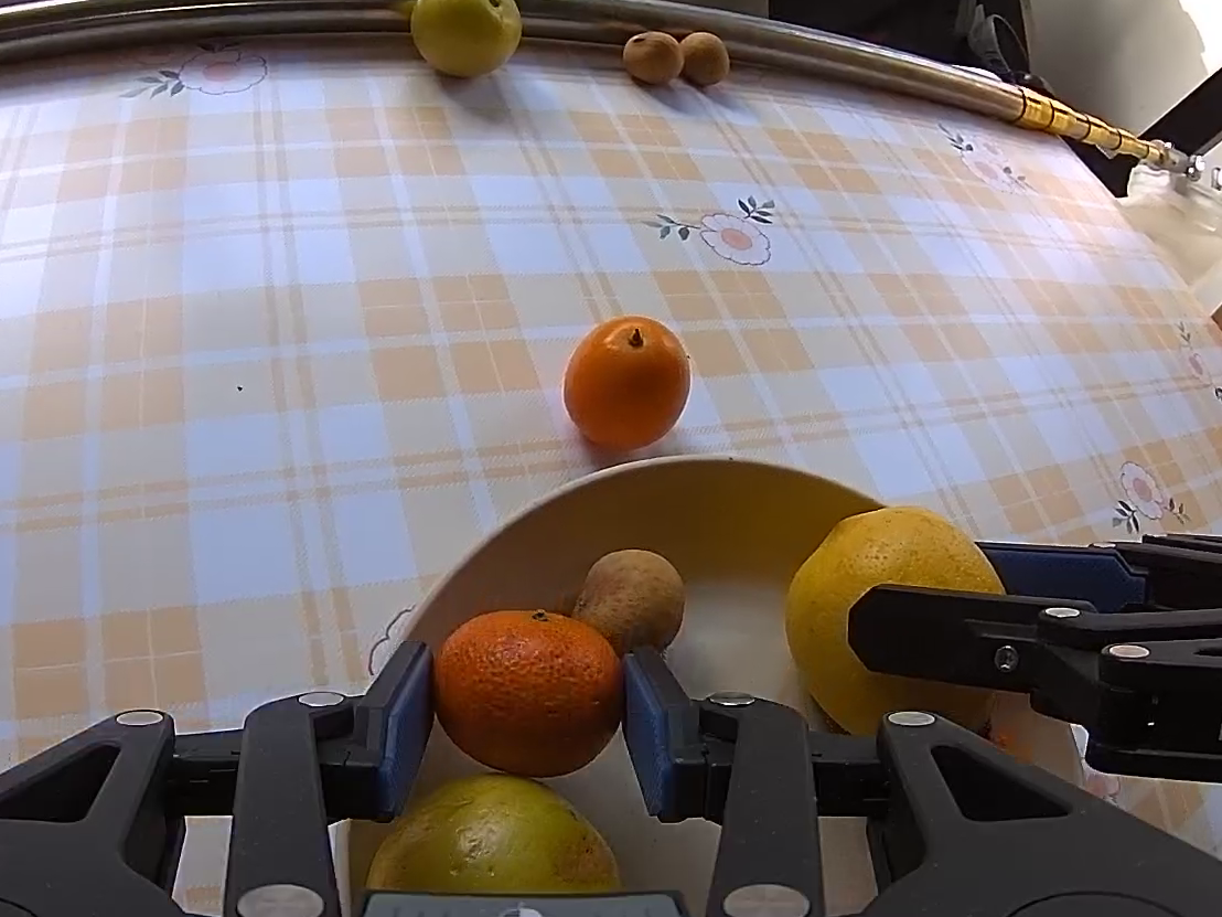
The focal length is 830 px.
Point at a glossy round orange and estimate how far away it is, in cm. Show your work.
Position in the image: (528, 685)
Endpoints: (527, 610), (527, 776)
Apparent size = 776 - 610 = 166 px
Physical size ~ 2.9 cm
Distance = focal length * physical size / apparent size = 830 * 2.9 / 166 = 14.5 cm
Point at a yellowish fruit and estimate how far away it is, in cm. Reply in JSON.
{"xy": [461, 23], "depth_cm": 30.8}
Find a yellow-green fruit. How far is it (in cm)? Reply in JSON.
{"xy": [883, 546], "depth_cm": 18.1}
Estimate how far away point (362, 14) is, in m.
0.33
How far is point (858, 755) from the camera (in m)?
0.09
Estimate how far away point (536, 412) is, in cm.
24.2
